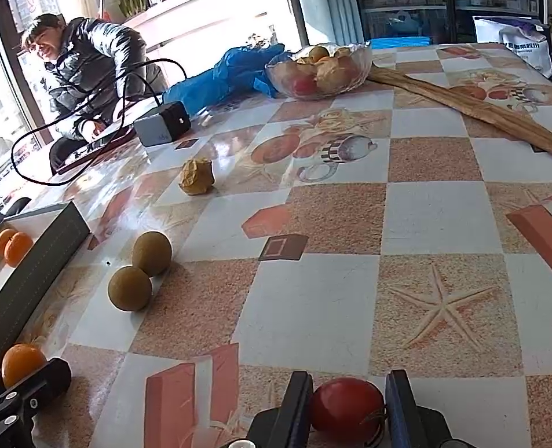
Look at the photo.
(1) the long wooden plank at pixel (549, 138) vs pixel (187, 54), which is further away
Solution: pixel (187, 54)
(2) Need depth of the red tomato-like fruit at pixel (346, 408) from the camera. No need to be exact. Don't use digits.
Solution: ninety-four millimetres
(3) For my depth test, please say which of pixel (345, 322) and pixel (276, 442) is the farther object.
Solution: pixel (345, 322)
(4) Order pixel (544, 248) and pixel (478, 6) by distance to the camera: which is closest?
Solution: pixel (544, 248)
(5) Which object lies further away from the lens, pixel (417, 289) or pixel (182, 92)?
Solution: pixel (182, 92)
